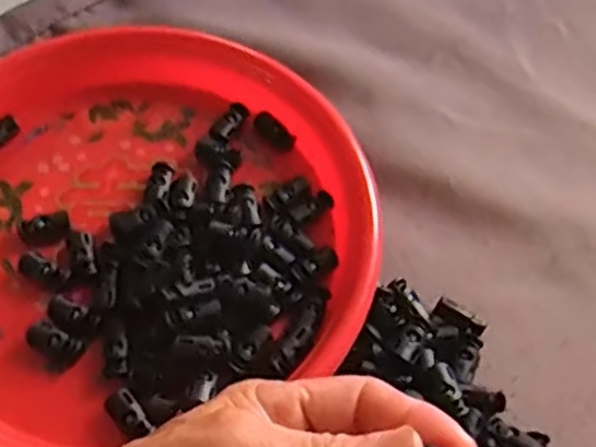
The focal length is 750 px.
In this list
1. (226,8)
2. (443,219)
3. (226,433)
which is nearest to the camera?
(226,433)

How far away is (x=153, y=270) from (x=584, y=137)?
266 mm

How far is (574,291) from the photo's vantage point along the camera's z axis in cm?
40.1

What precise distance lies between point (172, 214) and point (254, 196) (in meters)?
0.05

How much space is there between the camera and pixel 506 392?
0.37 m

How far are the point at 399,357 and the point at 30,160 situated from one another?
0.24m

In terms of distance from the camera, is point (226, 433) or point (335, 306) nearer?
point (226, 433)

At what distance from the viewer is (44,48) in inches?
16.91

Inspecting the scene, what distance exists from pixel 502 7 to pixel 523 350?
240mm

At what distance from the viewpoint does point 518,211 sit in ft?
1.39

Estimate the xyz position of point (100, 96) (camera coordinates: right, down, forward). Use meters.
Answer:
(-0.118, -0.075, 0.446)

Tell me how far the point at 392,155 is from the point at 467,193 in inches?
1.91

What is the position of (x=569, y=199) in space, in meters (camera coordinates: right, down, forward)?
(0.155, -0.014, 0.425)

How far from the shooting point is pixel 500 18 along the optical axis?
49.4cm

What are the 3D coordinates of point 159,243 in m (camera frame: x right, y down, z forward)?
(-0.071, 0.010, 0.384)

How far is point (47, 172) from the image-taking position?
16.76 inches

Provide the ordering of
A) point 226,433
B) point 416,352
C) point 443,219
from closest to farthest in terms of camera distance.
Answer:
point 226,433
point 416,352
point 443,219

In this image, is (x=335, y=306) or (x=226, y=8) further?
(x=226, y=8)

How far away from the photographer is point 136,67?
17.41 inches

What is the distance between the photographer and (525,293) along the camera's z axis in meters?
0.40

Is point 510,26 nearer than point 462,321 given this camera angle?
No

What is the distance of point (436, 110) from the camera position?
17.90 inches

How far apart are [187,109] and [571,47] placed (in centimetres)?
25.1
